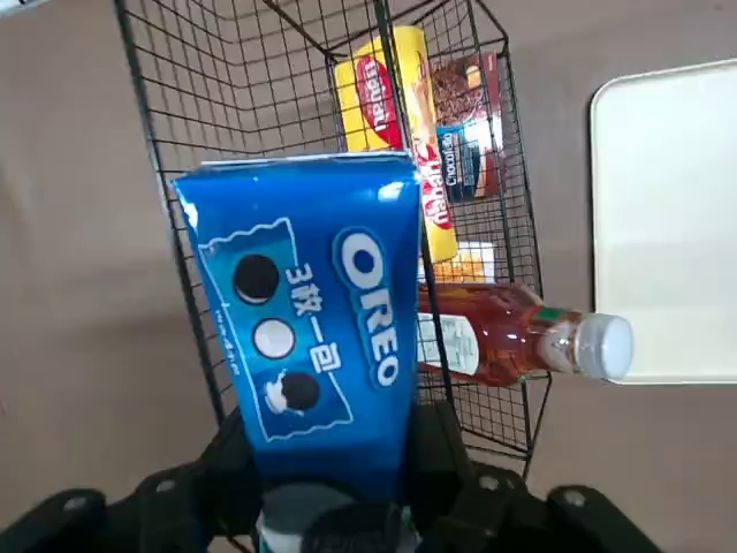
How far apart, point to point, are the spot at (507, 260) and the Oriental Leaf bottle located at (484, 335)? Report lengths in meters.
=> They're about 0.241 meters apart.
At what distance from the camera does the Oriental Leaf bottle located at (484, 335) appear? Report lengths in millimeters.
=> It's about 319 millimeters away.
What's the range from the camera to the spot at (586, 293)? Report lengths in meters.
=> About 0.580 meters.
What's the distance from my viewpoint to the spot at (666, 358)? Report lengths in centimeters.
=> Its depth is about 57.4 centimeters.
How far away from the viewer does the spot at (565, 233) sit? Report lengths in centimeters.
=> The camera is 57.2 centimeters from the spot at (565, 233).
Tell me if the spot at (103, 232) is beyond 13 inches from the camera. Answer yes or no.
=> yes
